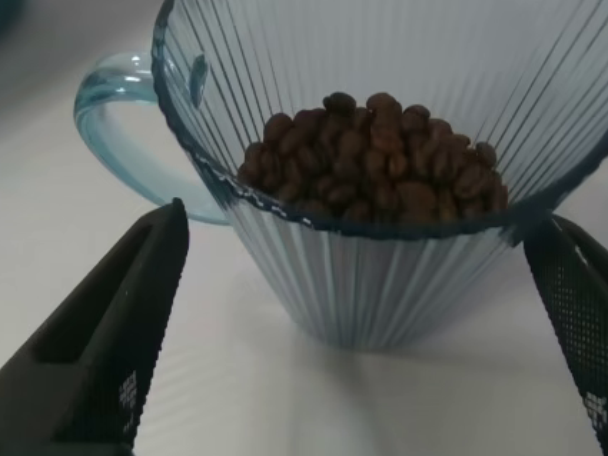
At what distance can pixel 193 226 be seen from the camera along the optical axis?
0.19 metres

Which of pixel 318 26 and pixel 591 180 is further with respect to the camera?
pixel 591 180

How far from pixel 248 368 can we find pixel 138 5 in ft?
0.67

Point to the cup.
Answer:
(396,273)

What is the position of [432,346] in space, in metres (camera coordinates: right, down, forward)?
(0.046, 0.042, 0.162)

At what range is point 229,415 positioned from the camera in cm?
15.6

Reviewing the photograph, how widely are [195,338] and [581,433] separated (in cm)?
13.5

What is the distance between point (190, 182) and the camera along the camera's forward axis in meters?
0.20

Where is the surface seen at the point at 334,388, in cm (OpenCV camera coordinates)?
(1.0, 5.5, 15.8)

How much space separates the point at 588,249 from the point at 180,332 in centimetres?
13.3

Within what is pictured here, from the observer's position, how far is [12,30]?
25.0cm

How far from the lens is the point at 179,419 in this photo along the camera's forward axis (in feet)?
0.51

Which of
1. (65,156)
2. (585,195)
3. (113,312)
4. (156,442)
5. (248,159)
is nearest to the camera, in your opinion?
(113,312)

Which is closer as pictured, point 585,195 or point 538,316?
point 538,316

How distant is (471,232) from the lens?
70mm

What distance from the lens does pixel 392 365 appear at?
0.524ft

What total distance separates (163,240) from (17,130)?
154mm

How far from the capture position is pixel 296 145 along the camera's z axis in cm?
13.7
